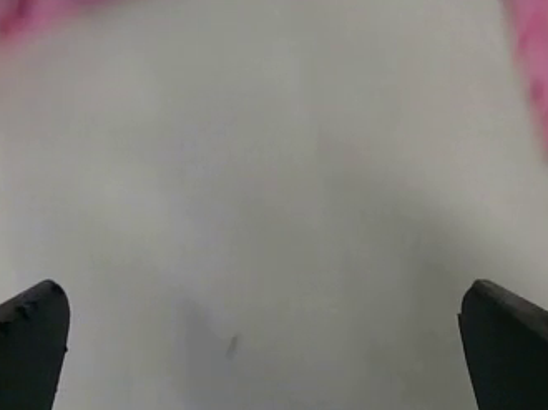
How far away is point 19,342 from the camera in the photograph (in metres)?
0.119

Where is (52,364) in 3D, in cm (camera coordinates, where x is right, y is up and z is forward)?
(-4.7, -3.4, 13.7)

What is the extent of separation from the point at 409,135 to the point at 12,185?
0.527 feet

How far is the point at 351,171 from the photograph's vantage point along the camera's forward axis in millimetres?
244

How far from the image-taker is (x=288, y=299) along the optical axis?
0.237m

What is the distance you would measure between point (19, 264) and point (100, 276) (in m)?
0.036

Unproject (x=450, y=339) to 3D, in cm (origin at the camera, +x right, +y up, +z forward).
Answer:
(6.2, -4.7, 22.8)

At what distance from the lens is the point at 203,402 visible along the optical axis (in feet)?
0.774

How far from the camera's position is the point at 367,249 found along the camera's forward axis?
0.237 m

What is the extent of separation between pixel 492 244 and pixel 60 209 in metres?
0.165

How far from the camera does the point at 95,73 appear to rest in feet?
0.883

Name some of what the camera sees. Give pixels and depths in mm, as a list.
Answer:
- pillow [264, 125]: 252 mm

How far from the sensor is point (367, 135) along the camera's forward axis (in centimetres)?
24.6

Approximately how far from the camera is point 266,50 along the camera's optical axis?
0.259 meters

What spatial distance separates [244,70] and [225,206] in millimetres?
55
